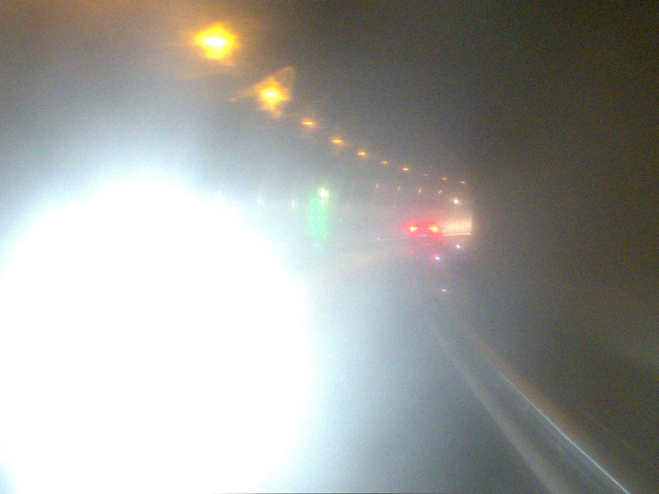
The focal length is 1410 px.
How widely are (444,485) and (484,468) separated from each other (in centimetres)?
56

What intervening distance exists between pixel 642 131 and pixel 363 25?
37.2 feet

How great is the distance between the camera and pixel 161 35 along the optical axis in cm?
2669

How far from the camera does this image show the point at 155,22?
24.7 m

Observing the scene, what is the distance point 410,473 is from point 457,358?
7.80m

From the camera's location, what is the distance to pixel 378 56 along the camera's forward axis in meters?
29.9

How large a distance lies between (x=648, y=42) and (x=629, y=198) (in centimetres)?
251

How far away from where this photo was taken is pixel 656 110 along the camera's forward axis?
1383 centimetres

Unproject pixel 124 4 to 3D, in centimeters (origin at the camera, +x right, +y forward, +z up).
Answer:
(-333, 2291, 391)

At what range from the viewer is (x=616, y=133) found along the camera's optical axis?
52.9 ft

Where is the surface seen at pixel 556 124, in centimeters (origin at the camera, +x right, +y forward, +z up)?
(341, 2120, 182)

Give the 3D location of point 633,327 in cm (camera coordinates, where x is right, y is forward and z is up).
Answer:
(308, 1428, -81)

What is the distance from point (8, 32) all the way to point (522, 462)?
676 inches

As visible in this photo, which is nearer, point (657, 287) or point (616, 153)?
point (657, 287)

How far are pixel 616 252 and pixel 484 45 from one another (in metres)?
11.1

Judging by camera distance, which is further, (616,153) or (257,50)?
(257,50)

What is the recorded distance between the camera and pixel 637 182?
48.2ft

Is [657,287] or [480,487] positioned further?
[657,287]

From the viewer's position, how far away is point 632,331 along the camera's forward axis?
14.4 metres

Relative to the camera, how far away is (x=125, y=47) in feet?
92.3

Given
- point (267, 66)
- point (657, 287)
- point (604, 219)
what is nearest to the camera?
point (657, 287)

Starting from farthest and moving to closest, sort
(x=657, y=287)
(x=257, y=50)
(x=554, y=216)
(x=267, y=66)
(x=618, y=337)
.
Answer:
(x=267, y=66) → (x=257, y=50) → (x=554, y=216) → (x=618, y=337) → (x=657, y=287)

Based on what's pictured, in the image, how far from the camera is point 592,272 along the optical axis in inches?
696
